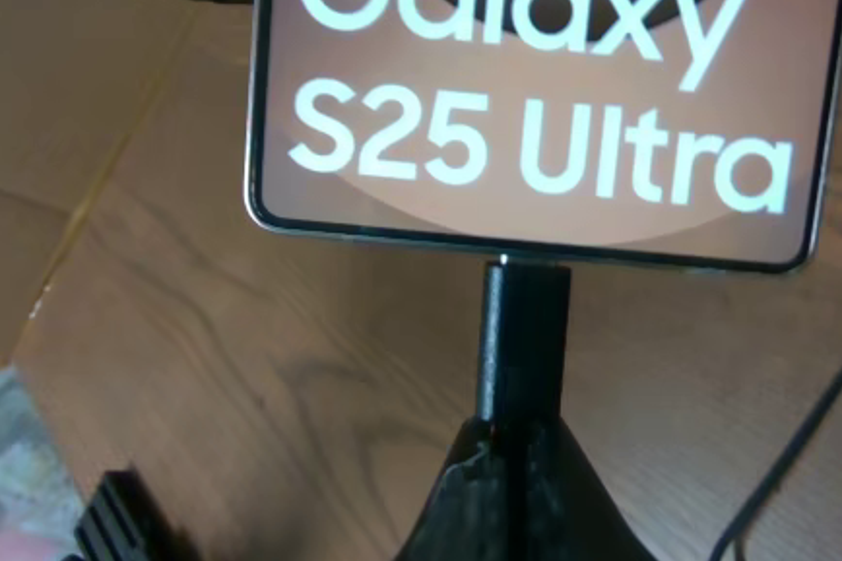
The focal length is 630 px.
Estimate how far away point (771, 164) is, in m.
0.083
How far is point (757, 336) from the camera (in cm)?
30.7
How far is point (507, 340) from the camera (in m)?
0.084
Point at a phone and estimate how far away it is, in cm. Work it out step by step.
Location: (544, 80)
Edges: (255, 47), (836, 80)
Apparent size = √((836 − 255)² + (80 − 47)²) = 582 px
Physical size ≈ 7.5 cm
Depth = focal length × physical size ÷ apparent size = 630 × 7.5 ÷ 582 = 8.1 cm
